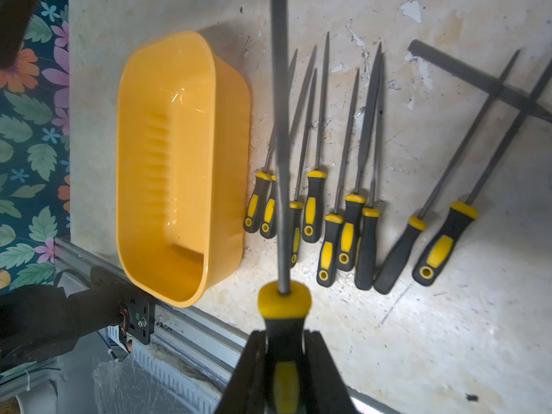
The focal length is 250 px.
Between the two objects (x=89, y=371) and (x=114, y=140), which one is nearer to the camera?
(x=114, y=140)

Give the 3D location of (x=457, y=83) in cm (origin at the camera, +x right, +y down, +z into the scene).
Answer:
(12.7, -8.1, 17.3)

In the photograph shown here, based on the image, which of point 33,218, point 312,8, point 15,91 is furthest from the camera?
point 33,218

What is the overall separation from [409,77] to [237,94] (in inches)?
5.95

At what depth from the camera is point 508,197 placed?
162 mm

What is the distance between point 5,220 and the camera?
20.12 inches

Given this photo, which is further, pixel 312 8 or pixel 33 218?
pixel 33 218

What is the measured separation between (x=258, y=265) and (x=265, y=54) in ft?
0.68

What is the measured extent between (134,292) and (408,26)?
45.6 centimetres

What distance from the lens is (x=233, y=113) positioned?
0.24 meters

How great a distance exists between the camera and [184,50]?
255 mm

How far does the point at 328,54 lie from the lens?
0.716 ft

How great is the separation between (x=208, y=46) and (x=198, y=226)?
7.36 inches

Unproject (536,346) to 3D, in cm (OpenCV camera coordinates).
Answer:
(16.7, 8.4, 15.9)

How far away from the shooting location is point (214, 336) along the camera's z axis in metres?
0.31

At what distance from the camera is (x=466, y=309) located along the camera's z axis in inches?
6.96

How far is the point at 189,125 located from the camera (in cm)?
31.1

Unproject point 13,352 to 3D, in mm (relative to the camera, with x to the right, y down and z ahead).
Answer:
(-313, 161, 291)

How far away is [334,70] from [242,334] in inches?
10.89

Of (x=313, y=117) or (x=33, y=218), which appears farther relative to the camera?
(x=33, y=218)

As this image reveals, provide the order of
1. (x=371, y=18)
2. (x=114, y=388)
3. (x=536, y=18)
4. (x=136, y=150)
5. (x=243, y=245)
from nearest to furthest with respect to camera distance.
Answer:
(x=536, y=18) < (x=371, y=18) < (x=243, y=245) < (x=136, y=150) < (x=114, y=388)

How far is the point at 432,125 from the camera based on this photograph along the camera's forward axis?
0.18 metres

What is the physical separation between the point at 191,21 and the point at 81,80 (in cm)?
31.7
